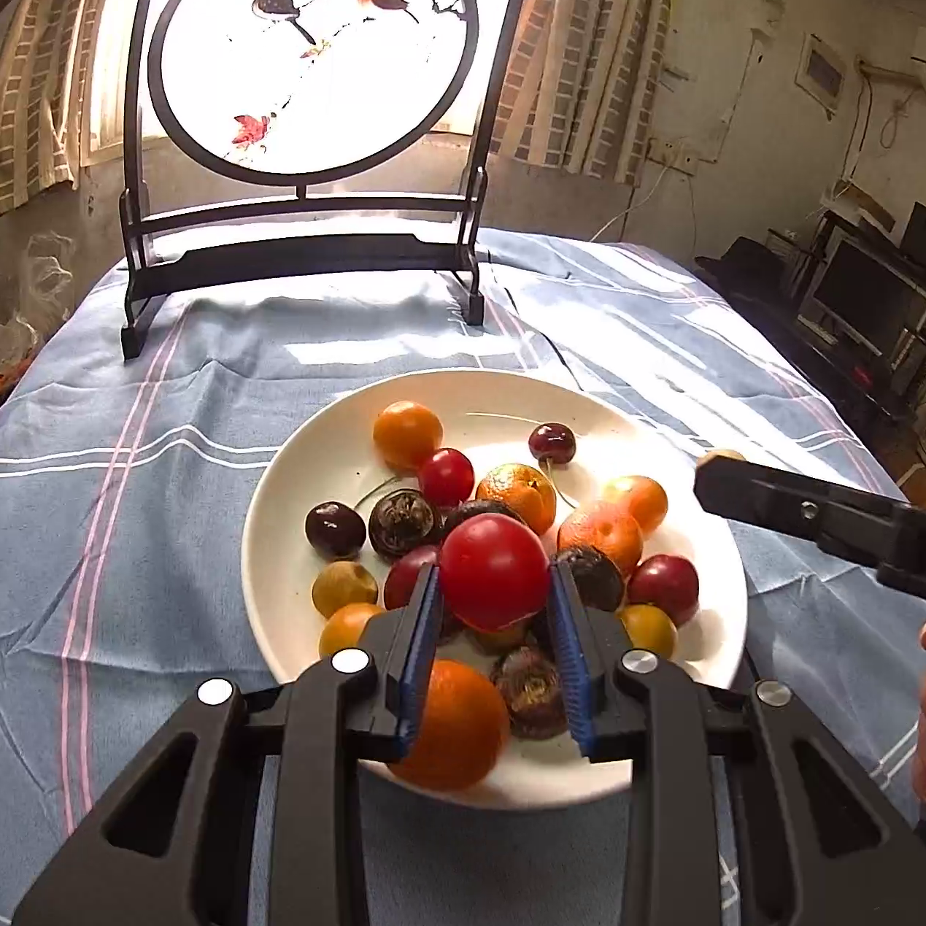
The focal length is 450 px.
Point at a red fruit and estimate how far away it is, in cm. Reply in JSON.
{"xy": [495, 581], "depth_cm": 10.8}
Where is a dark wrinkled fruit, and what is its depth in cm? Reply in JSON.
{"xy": [402, 522], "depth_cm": 20.7}
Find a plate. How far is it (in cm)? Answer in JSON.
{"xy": [487, 411], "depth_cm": 29.6}
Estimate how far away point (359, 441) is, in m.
0.256
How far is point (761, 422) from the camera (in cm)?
40.4
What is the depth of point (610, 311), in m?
0.511
